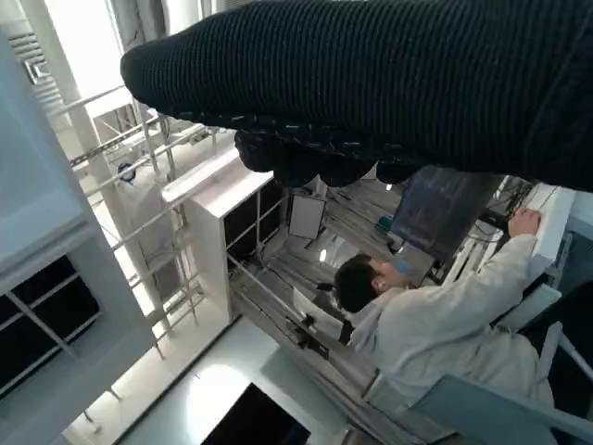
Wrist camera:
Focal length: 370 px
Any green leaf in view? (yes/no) no
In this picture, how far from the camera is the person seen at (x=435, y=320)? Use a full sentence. From the viewpoint of this photo, the person seen at (x=435, y=320) is 101.5 centimeters away.
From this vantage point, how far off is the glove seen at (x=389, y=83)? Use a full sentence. From the viewpoint of this photo, the glove seen at (x=389, y=83) is 6.5 centimeters away.
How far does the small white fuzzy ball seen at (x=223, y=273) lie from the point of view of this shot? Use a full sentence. I can't see the small white fuzzy ball here.
